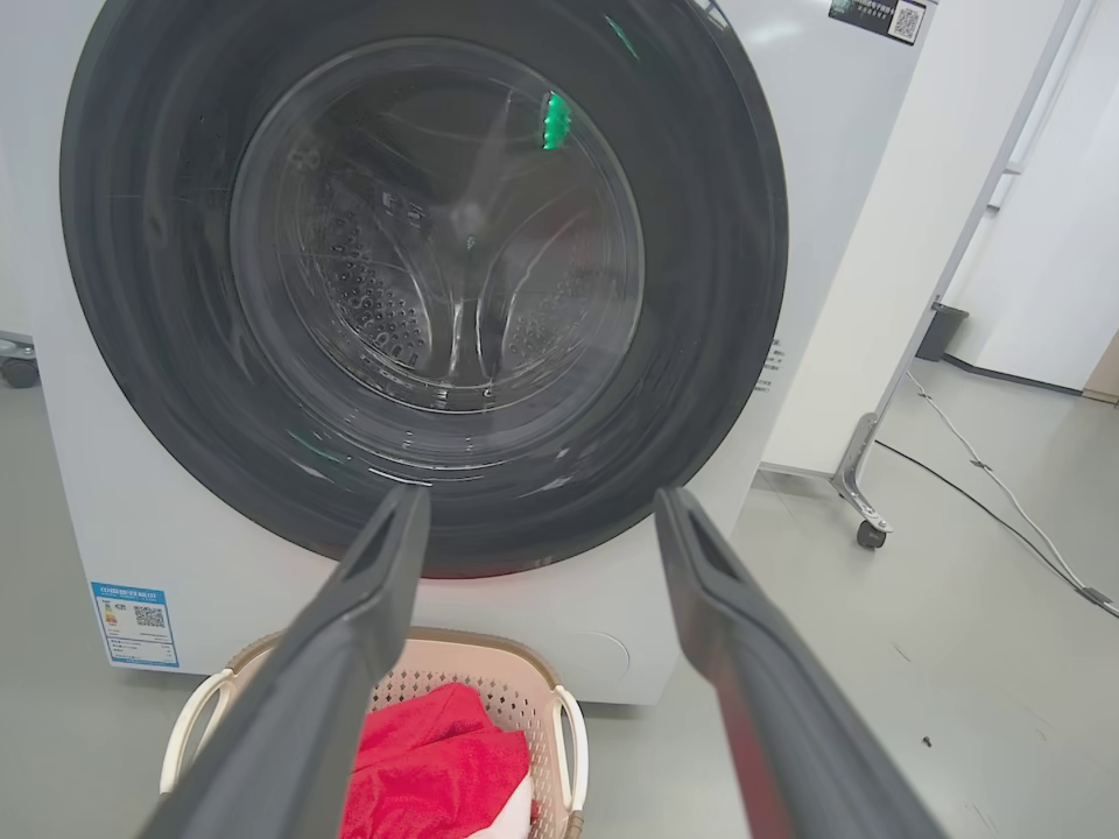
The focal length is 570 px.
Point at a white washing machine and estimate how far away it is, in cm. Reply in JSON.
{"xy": [435, 231], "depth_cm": 40.9}
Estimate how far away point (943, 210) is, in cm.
92.9
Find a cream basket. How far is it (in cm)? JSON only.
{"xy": [486, 662], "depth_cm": 49.0}
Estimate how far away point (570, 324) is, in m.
0.43
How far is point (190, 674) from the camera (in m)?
0.54
